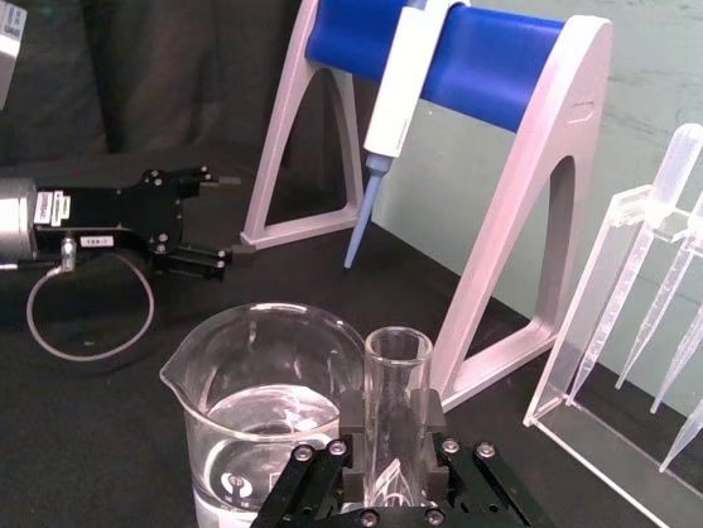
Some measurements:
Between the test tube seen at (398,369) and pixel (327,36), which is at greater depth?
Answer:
It would be pixel (327,36).
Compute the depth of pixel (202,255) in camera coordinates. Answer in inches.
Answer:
Maybe 14.6 inches.
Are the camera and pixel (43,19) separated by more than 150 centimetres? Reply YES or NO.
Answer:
NO
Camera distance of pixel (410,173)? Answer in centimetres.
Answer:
I'd estimate 97.7 centimetres.
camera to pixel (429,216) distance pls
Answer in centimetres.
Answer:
Roughly 97.9 centimetres from the viewpoint.
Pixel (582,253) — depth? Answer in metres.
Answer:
It's about 0.770 metres away.
